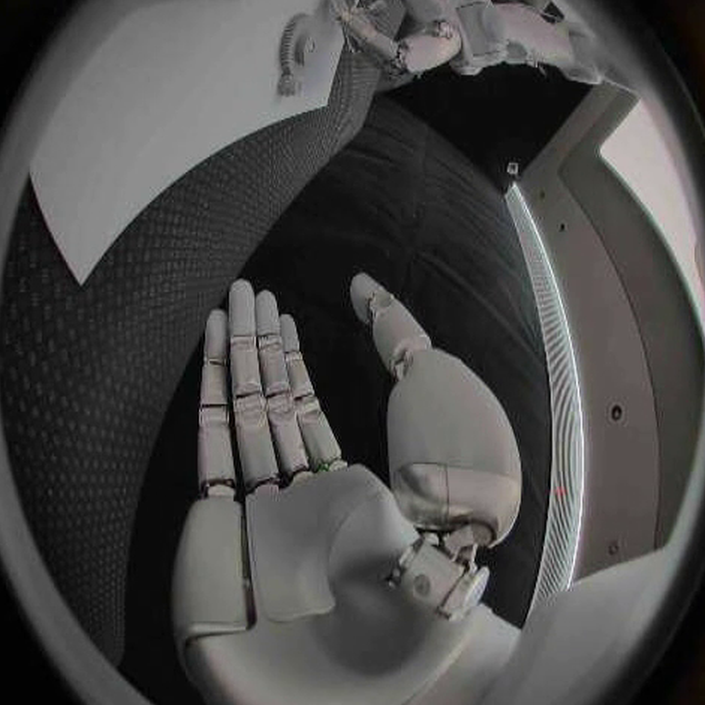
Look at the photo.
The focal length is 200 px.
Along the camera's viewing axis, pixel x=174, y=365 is 172 mm out.
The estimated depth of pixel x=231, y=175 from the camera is 148 mm.
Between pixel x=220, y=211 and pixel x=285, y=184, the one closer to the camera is pixel x=220, y=211.
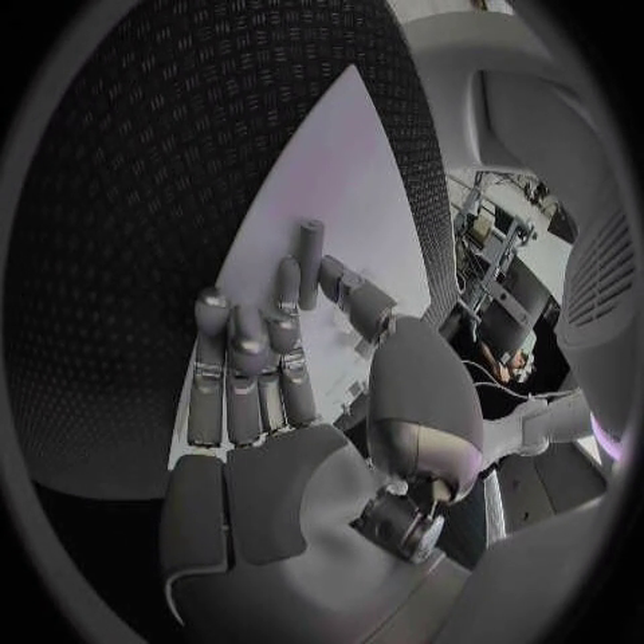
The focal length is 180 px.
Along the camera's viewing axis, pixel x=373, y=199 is 123 mm out.
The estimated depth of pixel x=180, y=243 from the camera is 76 mm.
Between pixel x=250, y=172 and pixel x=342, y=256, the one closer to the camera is pixel x=250, y=172.
